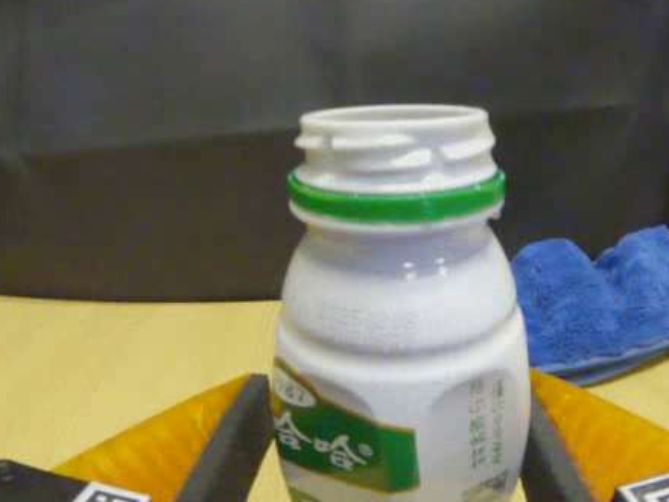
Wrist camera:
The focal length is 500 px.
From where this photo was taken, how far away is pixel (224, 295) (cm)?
roughly 47.4 cm
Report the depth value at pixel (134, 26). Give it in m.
roughly 0.360 m
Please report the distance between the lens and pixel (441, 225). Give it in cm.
roughly 8.7 cm
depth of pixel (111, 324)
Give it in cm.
roughly 44.0 cm
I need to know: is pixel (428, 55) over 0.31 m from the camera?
yes
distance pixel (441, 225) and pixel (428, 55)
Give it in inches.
roughly 14.4 in
